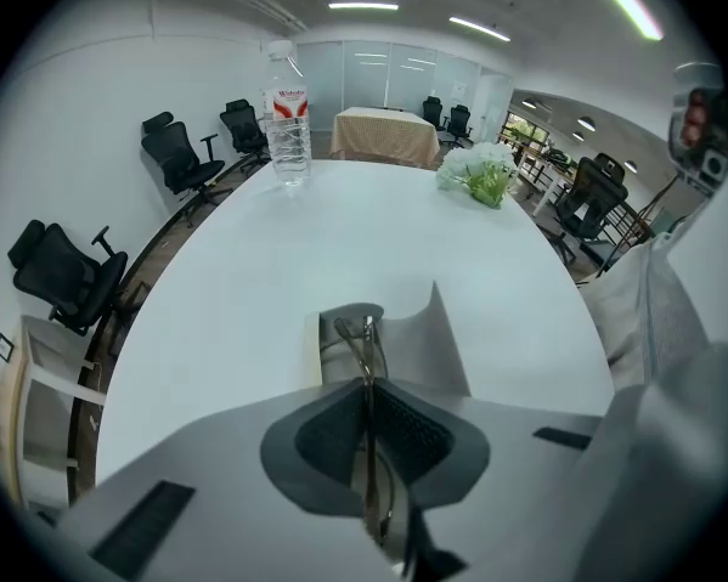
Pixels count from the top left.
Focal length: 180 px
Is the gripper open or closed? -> The gripper is closed around an object.
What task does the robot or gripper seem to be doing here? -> It seems to be putting a pair of glasses into an open case, or taking them out.
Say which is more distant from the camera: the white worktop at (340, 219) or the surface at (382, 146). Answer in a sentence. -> My answer is the surface at (382, 146).
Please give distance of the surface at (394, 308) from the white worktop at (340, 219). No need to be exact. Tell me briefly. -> Looks like 6 inches.
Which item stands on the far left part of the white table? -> A clear plastic water bottle
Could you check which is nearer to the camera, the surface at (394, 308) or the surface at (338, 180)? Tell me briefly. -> The surface at (394, 308).
